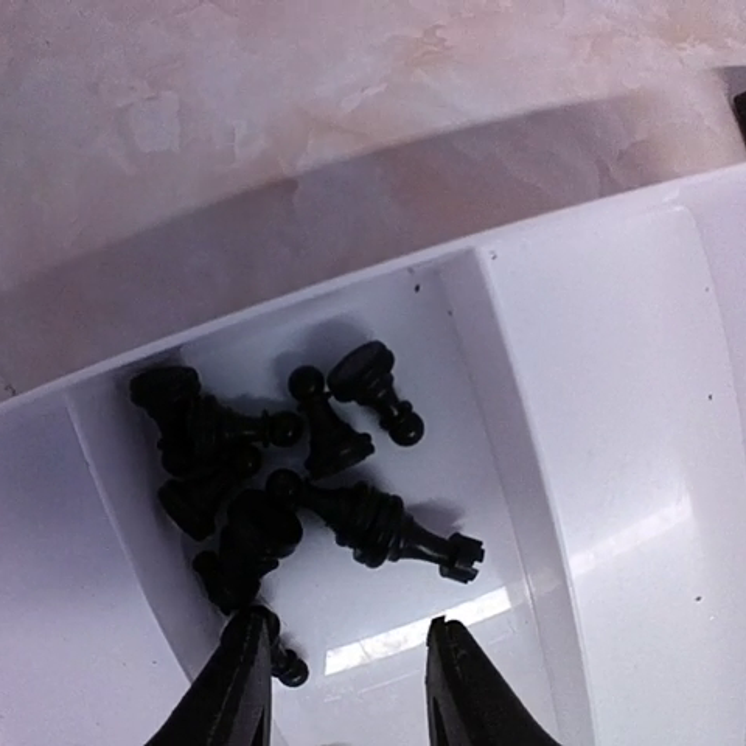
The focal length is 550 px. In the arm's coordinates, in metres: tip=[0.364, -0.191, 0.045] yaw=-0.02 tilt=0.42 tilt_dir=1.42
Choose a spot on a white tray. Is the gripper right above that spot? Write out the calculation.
White tray: at (610, 369)
Spot straight below the gripper: (337, 573)
Offset right in the image ≈ 0.071 m
Offset up in the image ≈ 0.048 m
Image right, in the arm's axes = (cos(yaw), sin(yaw)) = (cos(-0.02), sin(-0.02)) = (1.000, -0.020)
Image up, in the arm's axes = (-sin(yaw), cos(yaw)) = (0.020, 1.000)
Move = offset right · image right + offset up · image up = 0.071 · (1.000, -0.020) + 0.048 · (0.020, 1.000) = (0.072, 0.047) m
New position = tip + move = (0.364, -0.191) + (0.072, 0.047) = (0.436, -0.144) m
Length of the move = √(0.072² + 0.047²) = 0.086 m
Lined up (within 0.02 m)? 0.086 ≥ 0.02, so no
